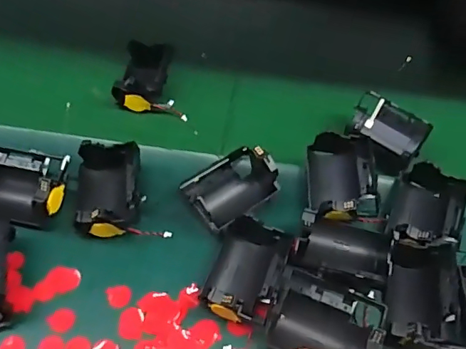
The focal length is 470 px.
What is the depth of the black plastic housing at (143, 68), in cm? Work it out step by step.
Edge pixels: (141, 42), (121, 106)
True size ≈ 6.6 cm
Size in the image = √((141 - 121)² + (106 - 42)²) = 67 px
Depth = focal length × true size / size in the image = 470 × 6.6 / 67 = 46.3 cm
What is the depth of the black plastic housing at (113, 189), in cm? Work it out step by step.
Edge pixels: (109, 145), (109, 238)
True size ≈ 7.3 cm
Size in the image = 238 - 145 = 93 px
Depth = focal length × true size / size in the image = 470 × 7.3 / 93 = 36.9 cm
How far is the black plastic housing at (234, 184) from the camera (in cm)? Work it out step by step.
Edge pixels: (196, 211), (272, 159)
True size ≈ 7.3 cm
Size in the image = √((272 - 196)² + (211 - 159)²) = 92 px
Depth = focal length × true size / size in the image = 470 × 7.3 / 92 = 37.3 cm
